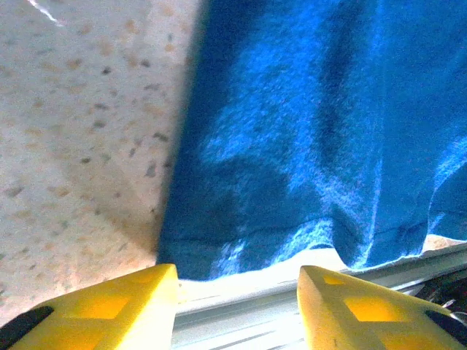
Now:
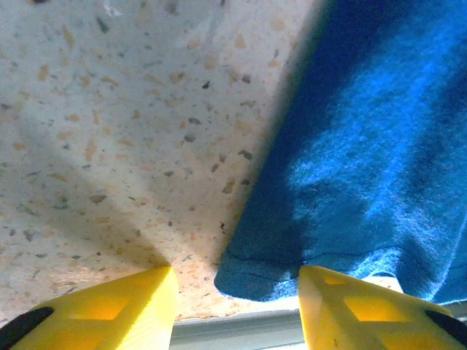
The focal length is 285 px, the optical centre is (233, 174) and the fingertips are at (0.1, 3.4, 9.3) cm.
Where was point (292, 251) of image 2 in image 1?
[223, 229]
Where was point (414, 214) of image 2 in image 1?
[331, 183]
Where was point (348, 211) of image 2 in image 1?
[270, 186]
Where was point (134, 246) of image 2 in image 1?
[64, 238]
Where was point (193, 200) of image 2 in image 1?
[117, 186]
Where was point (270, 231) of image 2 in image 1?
[198, 211]
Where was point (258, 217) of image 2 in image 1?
[185, 199]
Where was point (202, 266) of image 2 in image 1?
[141, 254]
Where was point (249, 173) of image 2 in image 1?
[169, 156]
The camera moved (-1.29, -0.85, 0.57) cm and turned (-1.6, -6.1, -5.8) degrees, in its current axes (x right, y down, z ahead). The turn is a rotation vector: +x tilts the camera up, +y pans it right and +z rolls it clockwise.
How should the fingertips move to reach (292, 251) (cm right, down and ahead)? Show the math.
In image 1: (223, 229)
Lens distortion: small
Corrected for the turn = (223, 229) rotated by (1.6, 6.1, 5.8) degrees = (248, 221)
Parallax in x = 248 - 292 = -44 px
Pixels from centre = 248 - 233 = 15 px
Depth = (focal length · move right - pixels from centre · move ahead) / parallax = (285 · (-1.29) - 15 · 0.57) / (-44) = (-367.65 - 8.55) / (-44) = -376.2 / (-44) = 8.5 cm
Right of the camera = (x - centre x) · depth / focal length = (292 - 233) · 8.5 / 285 = 1.8 cm
Down from the camera = (y - centre y) · depth / focal length = (251 - 174) · 8.5 / 285 = 2.3 cm
From the fingertips = (right, down, depth) - fingertips = (1.8, 2.3, 8.5) - (0.1, 3.4, 9.3) = (1.7, -1.1, -0.8) cm
Between the fingers? maybe
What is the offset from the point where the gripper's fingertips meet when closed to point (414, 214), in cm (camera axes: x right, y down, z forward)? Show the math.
In image 1: (331, 183)
Lens distortion: small
Corrected for the turn = (331, 183) rotated by (1.6, 6.1, 5.8) degrees = (365, 187)
Parallax in x = 365 - 414 = -49 px
Pixels from centre = 365 - 233 = 132 px
Depth = (focal length · move right - pixels from centre · move ahead) / parallax = (285 · (-1.29) - 132 · 0.57) / (-49) = (-367.65 - 75.24) / (-49) = -442.89 / (-49) = 9.0 cm
Right of the camera = (x - centre x) · depth / focal length = (414 - 233) · 9.0 / 285 = 5.7 cm
Down from the camera = (y - centre y) · depth / focal length = (214 - 174) · 9.0 / 285 = 1.3 cm
From the fingertips = (right, down, depth) - fingertips = (5.7, 1.3, 9.0) - (0.1, 3.4, 9.3) = (5.6, -2.1, -0.3) cm
Between the fingers? no
